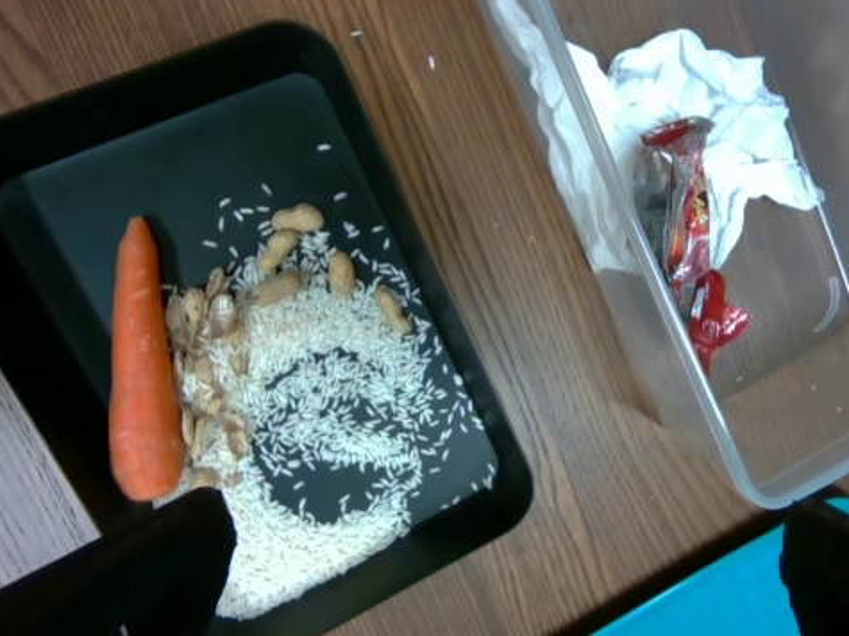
[request] How far must the end effector move forward until its tips are level with the black tray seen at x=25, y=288?
1) 10.5 in
2) 7.1 in
[reply] 2
[request] How far do I need to slide sideways to line up with the carrot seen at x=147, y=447?
1) 6.6 in to the left
2) 6.6 in to the right
[reply] 1
[request] Estimate how far the black tray sits to the left or right of the gripper tips.
1) 9.1 in to the right
2) 9.1 in to the left
[reply] 2
[request] Would moving the gripper 10 in in its pointing direction leave it still before the carrot?
1) Yes
2) No
[reply] 2
